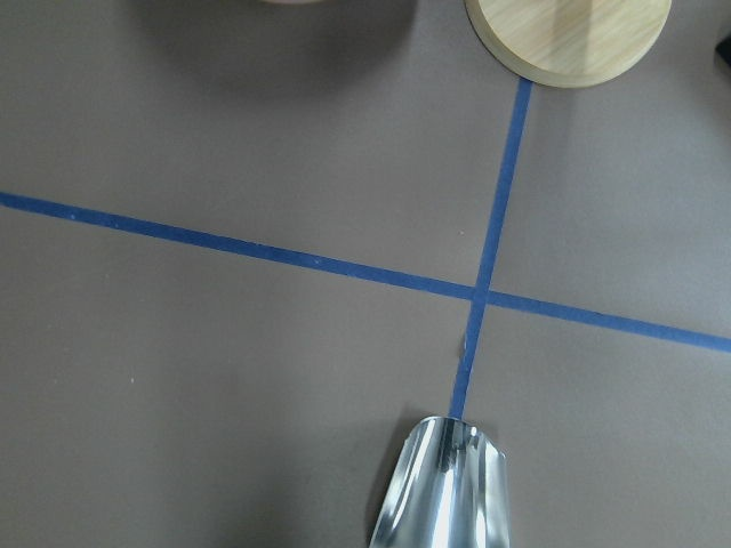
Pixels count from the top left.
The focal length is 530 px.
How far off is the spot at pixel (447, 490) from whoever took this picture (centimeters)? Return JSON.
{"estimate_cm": 36}
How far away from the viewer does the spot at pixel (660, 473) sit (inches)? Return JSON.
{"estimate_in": 15}
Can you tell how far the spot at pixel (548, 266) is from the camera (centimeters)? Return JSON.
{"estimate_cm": 38}
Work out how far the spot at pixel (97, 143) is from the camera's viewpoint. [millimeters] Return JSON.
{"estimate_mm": 362}
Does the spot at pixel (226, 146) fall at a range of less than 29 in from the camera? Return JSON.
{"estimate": true}
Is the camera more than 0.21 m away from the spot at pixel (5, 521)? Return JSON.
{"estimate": true}
